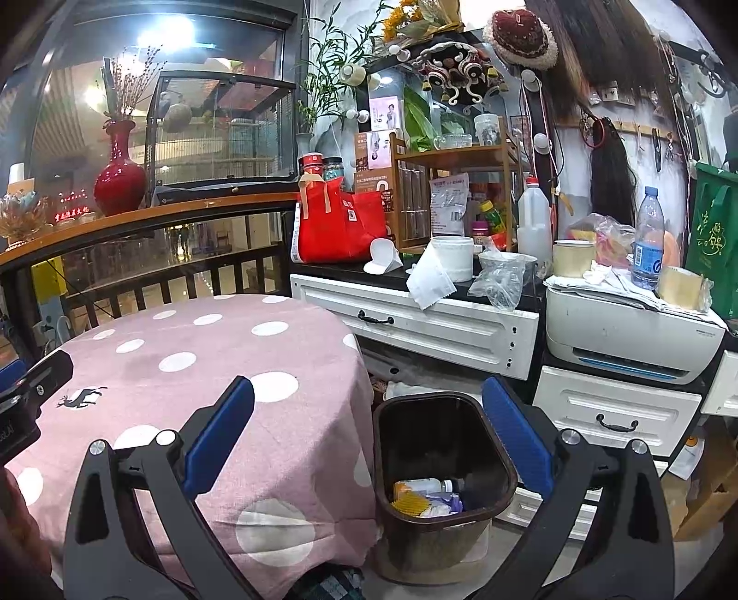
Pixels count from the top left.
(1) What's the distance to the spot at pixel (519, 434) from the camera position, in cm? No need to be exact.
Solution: 8 cm, roughly.
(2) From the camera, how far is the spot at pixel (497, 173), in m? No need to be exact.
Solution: That's 0.87 m.
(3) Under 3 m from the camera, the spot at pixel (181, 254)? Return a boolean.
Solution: true
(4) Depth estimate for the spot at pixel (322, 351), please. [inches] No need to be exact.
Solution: Its depth is about 16 in.
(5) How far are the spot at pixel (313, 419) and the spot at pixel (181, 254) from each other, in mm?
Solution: Roughly 1323 mm in a straight line.
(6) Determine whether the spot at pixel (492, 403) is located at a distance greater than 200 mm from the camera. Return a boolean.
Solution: false
